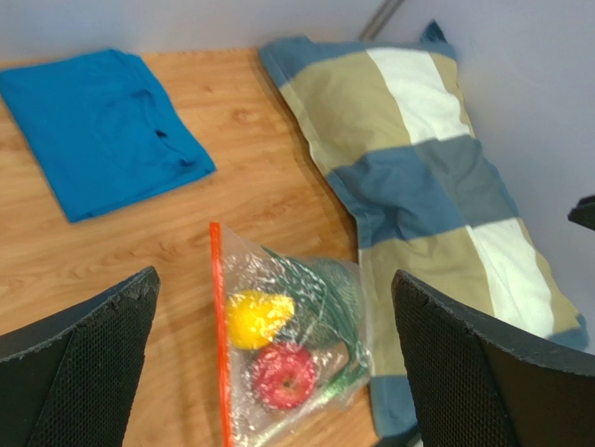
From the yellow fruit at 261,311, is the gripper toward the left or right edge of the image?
right
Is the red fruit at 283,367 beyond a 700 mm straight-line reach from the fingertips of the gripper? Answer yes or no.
no
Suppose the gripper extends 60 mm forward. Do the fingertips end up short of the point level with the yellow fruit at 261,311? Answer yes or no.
yes
